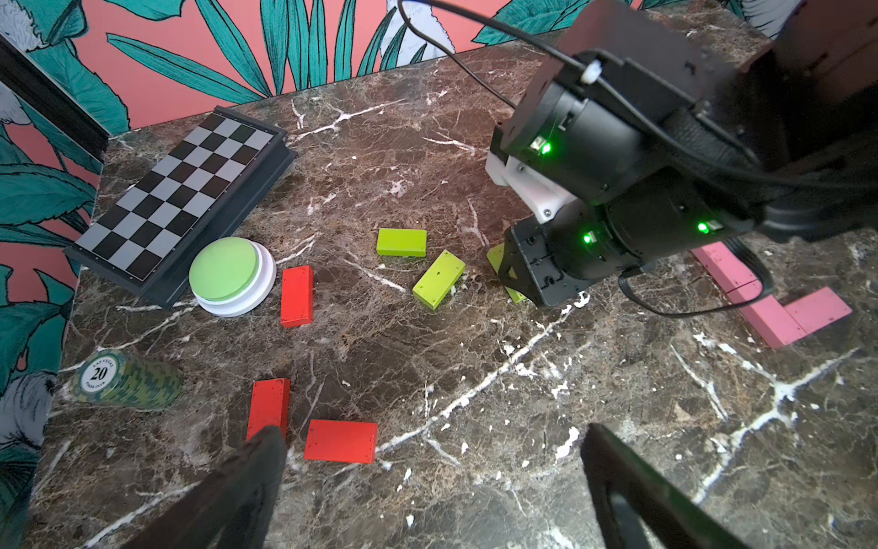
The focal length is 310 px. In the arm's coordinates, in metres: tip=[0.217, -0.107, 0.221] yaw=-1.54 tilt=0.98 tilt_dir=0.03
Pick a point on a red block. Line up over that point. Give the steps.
Red block: at (339, 441)
Where the gripper would land: (434, 446)
Offset right in the picture ≈ -0.084 m
Offset up in the picture ≈ 0.005 m
Picture right, in the arm's axes = (cos(yaw), sin(yaw)) = (cos(-1.54), sin(-1.54)) = (0.031, -1.000)
Picture up, in the arm's axes = (-sin(yaw), cos(yaw)) = (1.000, 0.031)
Move = offset right × picture right + offset up × picture up = -0.084 × (0.031, -1.000) + 0.005 × (1.000, 0.031) = (0.002, 0.084) m
Target = tip + move = (0.217, -0.107) + (0.002, 0.084) = (0.219, -0.023) m
Distance to move = √(0.002² + 0.084²) = 0.084 m
Lined up before moving (within 0.02 m)? 0.084 ≥ 0.02, so no
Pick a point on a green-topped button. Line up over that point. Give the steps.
Green-topped button: at (223, 269)
Where the gripper would land: (434, 446)
Offset right in the picture ≈ -0.223 m
Offset up in the picture ≈ 0.157 m
Picture right, in the arm's axes = (cos(yaw), sin(yaw)) = (cos(-1.54), sin(-1.54)) = (0.031, -1.000)
Picture up, in the arm's axes = (-sin(yaw), cos(yaw)) = (1.000, 0.031)
Move = offset right × picture right + offset up × picture up = -0.223 × (0.031, -1.000) + 0.157 × (1.000, 0.031) = (0.150, 0.228) m
Target = tip + move = (0.217, -0.107) + (0.150, 0.228) = (0.367, 0.121) m
Distance to move = √(0.150² + 0.228²) = 0.273 m
Lined up before moving (within 0.02 m)? 0.273 ≥ 0.02, so no
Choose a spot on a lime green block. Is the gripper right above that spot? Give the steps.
Lime green block: at (443, 273)
Where the gripper would land: (434, 446)
Offset right in the picture ≈ 0.012 m
Offset up in the picture ≈ 0.158 m
Picture right, in the arm's axes = (cos(yaw), sin(yaw)) = (cos(-1.54), sin(-1.54)) = (0.031, -1.000)
Picture up, in the arm's axes = (-sin(yaw), cos(yaw)) = (1.000, 0.031)
Move = offset right × picture right + offset up × picture up = 0.012 × (0.031, -1.000) + 0.158 × (1.000, 0.031) = (0.158, -0.007) m
Target = tip + move = (0.217, -0.107) + (0.158, -0.007) = (0.375, -0.114) m
Distance to move = √(0.158² + (-0.007)²) = 0.158 m
Lined up (within 0.02 m)? 0.158 ≥ 0.02, so no
